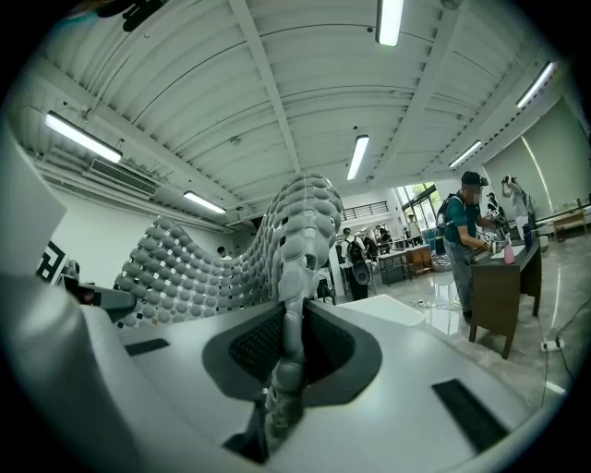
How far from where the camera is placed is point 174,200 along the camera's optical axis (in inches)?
98.41

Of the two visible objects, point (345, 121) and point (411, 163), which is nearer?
point (345, 121)

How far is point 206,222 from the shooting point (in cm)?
336.8

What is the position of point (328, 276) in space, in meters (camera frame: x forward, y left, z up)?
(2.979, -0.714, -0.963)

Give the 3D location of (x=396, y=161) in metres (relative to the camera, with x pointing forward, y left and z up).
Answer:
(2.588, -2.315, 1.668)

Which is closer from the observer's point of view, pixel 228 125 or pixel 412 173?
pixel 228 125

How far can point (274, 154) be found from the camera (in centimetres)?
206.9

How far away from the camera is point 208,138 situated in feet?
4.69

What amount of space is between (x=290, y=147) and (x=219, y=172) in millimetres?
1338

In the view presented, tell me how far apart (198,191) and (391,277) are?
5.02 m

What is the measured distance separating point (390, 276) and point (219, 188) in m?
4.52

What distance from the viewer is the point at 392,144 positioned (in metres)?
1.95

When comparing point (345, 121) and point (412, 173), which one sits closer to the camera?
point (345, 121)

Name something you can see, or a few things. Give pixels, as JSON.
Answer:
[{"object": "mat", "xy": [295, 240]}]

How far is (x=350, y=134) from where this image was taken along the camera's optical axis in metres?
1.82

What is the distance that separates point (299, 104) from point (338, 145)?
1019mm

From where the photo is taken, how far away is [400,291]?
2.41 meters

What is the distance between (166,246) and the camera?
0.21m
